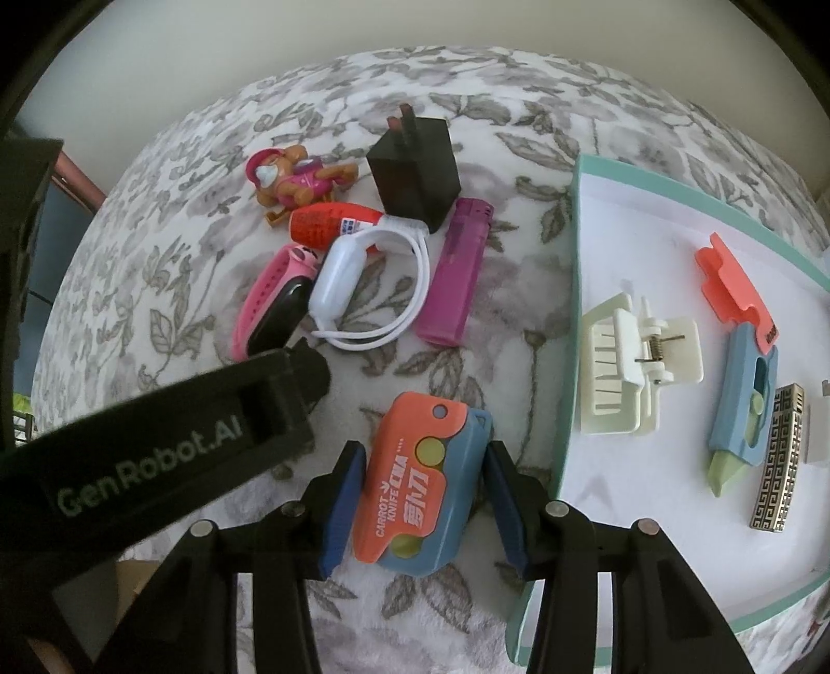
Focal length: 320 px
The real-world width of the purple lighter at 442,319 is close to 0.019 metres.
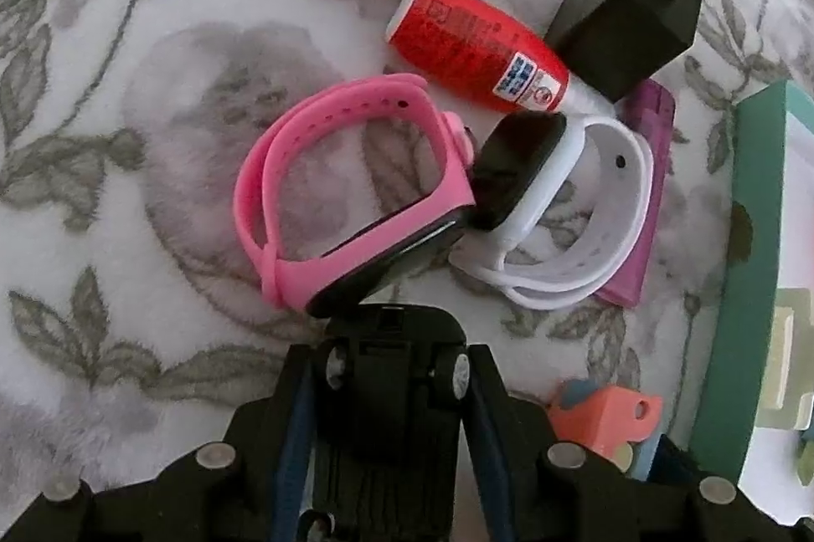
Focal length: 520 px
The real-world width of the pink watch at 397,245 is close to 0.058 metres.
